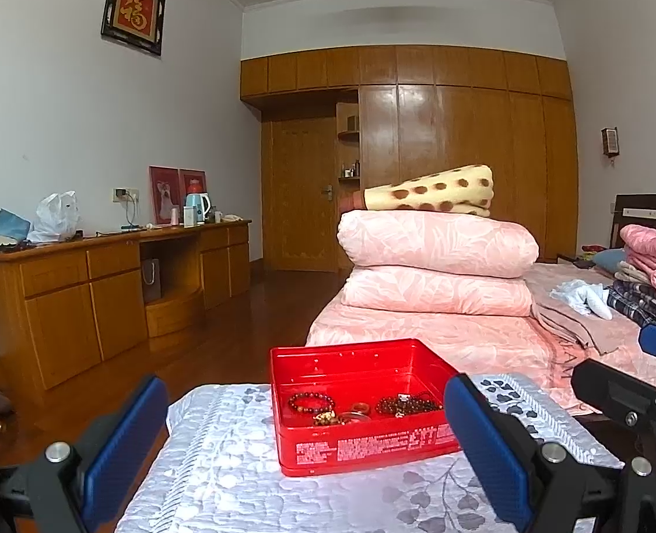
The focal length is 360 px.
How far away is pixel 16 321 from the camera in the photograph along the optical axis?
105.9 centimetres

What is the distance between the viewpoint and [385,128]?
3.398 meters

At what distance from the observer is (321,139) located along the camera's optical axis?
13.325 feet

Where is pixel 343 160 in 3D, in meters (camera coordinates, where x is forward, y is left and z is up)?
(3.858, -0.175, 1.171)

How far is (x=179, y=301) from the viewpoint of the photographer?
202.6 cm

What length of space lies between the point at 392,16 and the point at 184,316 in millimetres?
3623

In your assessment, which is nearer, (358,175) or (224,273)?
(224,273)

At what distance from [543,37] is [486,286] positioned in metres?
3.666

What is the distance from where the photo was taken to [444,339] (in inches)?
36.21

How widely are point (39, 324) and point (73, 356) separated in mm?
245

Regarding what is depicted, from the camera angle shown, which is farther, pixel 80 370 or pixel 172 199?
pixel 172 199

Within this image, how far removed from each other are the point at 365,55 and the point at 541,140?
2.013 m

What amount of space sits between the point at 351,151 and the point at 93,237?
2.953 meters

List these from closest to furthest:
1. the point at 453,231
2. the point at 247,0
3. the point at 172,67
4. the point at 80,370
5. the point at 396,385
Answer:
1. the point at 396,385
2. the point at 453,231
3. the point at 80,370
4. the point at 172,67
5. the point at 247,0

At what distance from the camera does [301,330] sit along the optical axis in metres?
2.260

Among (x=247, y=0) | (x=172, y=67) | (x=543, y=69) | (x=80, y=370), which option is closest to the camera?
(x=80, y=370)

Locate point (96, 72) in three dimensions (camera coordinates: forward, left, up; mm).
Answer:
(1718, 1473, 1292)

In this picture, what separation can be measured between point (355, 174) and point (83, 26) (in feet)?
9.626

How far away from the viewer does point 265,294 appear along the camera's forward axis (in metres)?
3.127

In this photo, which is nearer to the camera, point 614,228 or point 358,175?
point 614,228

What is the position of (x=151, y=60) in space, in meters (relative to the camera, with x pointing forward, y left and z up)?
(2.220, 1.341, 1.634)

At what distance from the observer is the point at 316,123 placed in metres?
4.052

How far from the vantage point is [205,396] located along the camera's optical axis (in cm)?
50.7
